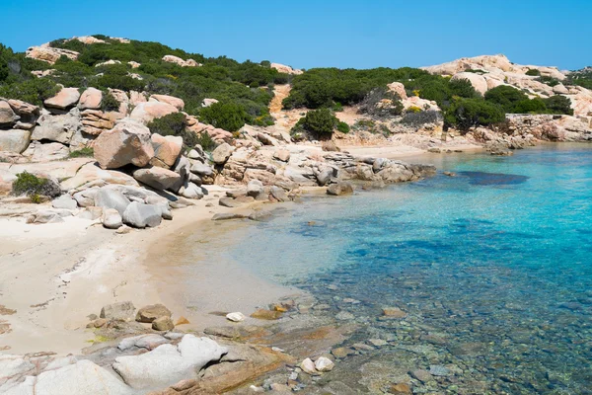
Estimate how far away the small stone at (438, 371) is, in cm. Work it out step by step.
Edges: (429, 370), (449, 371)
True size: about 28.8 cm
Size in the image = sqrt((449 - 429)^2 + (371 - 370)^2) = 20 px
Focal length: about 500 px
Depth = focal length * true size / size in the image = 500 * 28.8 / 20 = 720.0 cm
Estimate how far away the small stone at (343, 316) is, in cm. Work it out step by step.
Edges: (335, 315), (354, 317)
True size: about 34.6 cm
Size in the image = sqrt((354 - 335)^2 + (317 - 315)^2) = 19 px
Depth = focal length * true size / size in the image = 500 * 34.6 / 19 = 910.5 cm
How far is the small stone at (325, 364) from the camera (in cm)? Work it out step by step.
Edges: (314, 363), (334, 363)
True size: about 28.1 cm
Size in the image = 334 - 314 = 20 px
Depth = focal length * true size / size in the image = 500 * 28.1 / 20 = 702.5 cm
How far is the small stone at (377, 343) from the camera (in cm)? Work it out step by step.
Edges: (369, 342), (387, 343)
True size: about 29.3 cm
Size in the image = sqrt((387 - 369)^2 + (343 - 342)^2) = 18 px
Depth = focal length * true size / size in the image = 500 * 29.3 / 18 = 813.9 cm
